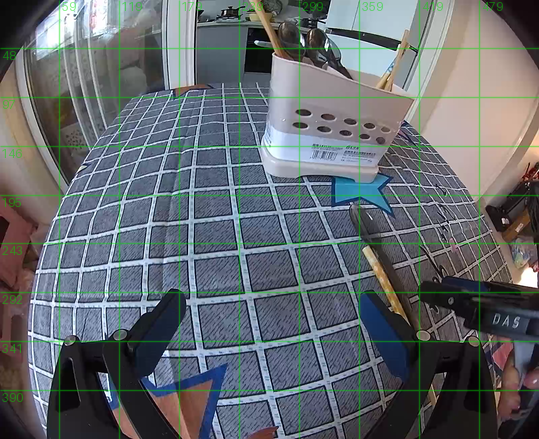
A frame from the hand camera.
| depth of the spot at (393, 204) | 23.7 centimetres |
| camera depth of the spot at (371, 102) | 15.6 centimetres |
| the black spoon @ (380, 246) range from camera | 19.6 centimetres |
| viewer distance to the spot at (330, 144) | 20.2 centimetres |
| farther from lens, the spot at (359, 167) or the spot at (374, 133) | The spot at (359, 167) |
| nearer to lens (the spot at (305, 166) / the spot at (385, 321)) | The spot at (385, 321) |
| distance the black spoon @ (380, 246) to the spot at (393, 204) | 7.9 centimetres |
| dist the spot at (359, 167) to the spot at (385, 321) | 20.7 centimetres |
